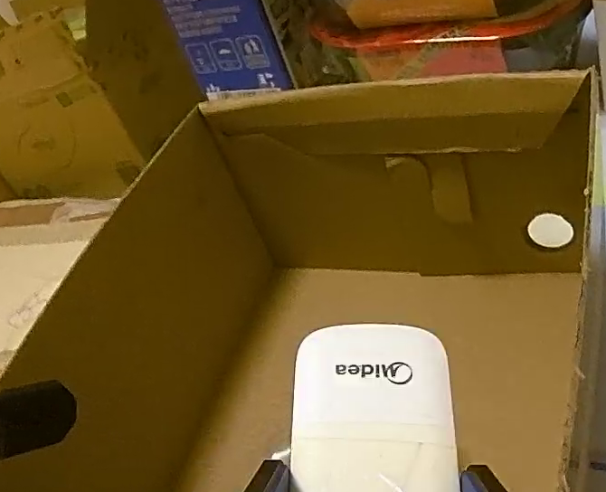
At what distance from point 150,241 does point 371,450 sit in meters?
0.22

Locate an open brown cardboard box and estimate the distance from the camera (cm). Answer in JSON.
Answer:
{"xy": [159, 198], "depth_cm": 34.2}

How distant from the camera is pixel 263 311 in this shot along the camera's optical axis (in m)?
0.42

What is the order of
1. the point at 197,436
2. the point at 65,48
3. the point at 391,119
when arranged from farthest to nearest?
the point at 65,48
the point at 197,436
the point at 391,119

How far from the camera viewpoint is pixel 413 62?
447mm

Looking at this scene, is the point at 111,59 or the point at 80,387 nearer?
the point at 80,387

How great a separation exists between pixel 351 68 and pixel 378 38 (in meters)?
0.04

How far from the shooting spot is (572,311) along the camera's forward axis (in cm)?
33.7

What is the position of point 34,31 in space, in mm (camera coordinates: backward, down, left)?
(-1053, -371, 460)

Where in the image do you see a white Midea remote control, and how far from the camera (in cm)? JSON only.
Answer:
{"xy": [374, 434], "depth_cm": 14.2}

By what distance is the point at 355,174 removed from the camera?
358 mm

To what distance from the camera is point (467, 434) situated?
1.012 feet

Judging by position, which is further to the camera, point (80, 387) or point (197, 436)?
point (197, 436)

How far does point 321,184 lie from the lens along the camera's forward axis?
0.37 meters

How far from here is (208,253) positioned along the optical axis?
37.8 cm

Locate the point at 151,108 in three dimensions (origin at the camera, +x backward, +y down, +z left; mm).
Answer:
(-1218, -255, 282)

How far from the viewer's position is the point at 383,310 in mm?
385

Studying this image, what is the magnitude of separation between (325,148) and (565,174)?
0.12 metres

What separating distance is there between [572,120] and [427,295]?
0.14 m
